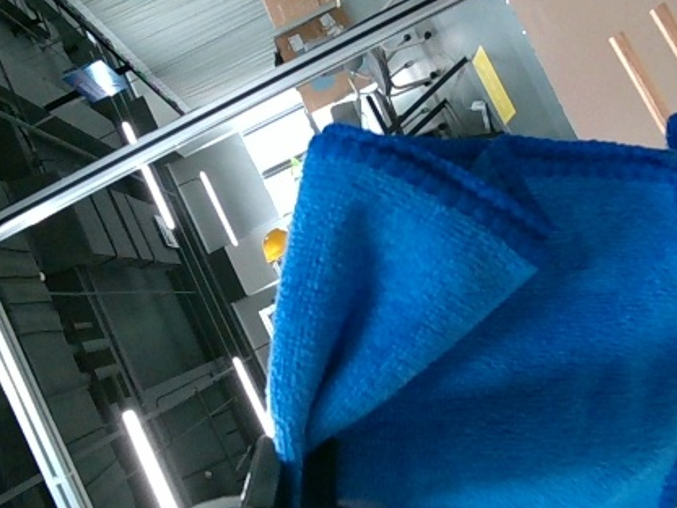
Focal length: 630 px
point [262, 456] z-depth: 15 centimeters
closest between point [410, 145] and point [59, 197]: point [410, 145]
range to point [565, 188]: 17 centimeters
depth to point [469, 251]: 15 centimeters
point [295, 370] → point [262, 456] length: 2 centimeters
